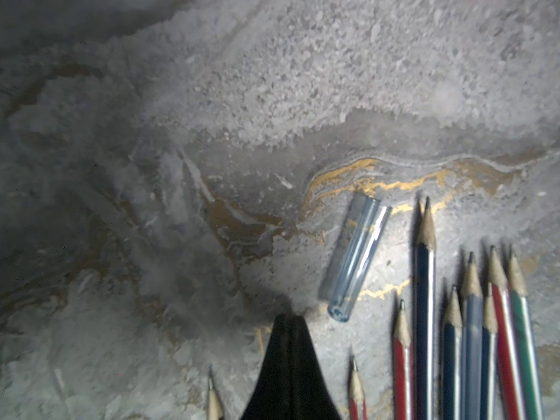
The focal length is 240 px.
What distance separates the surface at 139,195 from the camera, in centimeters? 9.6 cm
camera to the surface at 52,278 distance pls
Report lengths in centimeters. 10.6 cm
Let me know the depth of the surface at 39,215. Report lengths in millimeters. 100 mm
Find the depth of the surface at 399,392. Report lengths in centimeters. 10.8 cm
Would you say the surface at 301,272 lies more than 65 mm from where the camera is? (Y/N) Y
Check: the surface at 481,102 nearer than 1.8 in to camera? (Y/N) N
